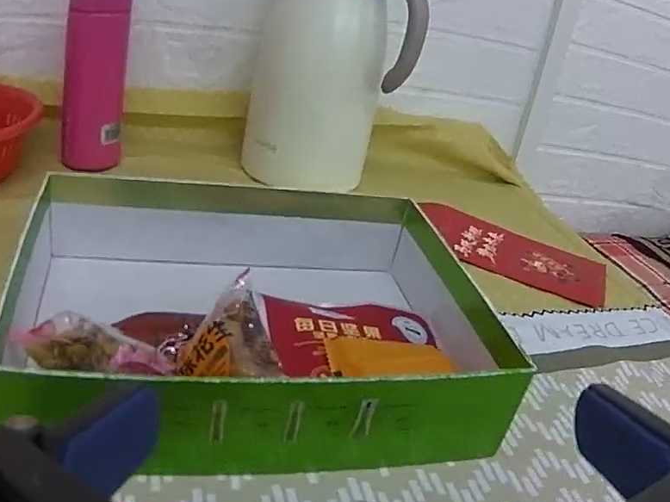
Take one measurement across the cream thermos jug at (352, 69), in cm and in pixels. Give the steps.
True size ≈ 15.0 cm
Edges: (257, 47), (404, 82)
Apparent size = sqrt((404 - 257)^2 + (82 - 47)^2) = 151 px
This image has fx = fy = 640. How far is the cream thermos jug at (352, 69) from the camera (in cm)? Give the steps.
Depth = focal length * true size / apparent size = 640 * 15.0 / 151 = 63.6 cm
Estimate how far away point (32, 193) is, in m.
0.512
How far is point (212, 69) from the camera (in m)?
0.670
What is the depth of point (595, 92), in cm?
85.2
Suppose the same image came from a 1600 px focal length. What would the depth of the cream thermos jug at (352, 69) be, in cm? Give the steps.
Depth = focal length * true size / apparent size = 1600 * 15.0 / 151 = 158.9 cm
